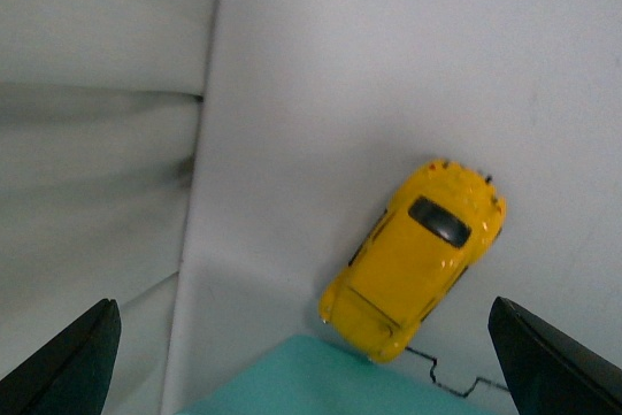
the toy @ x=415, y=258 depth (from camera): 0.192 meters
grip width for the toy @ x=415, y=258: 0.040 meters
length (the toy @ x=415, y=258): 0.099 meters
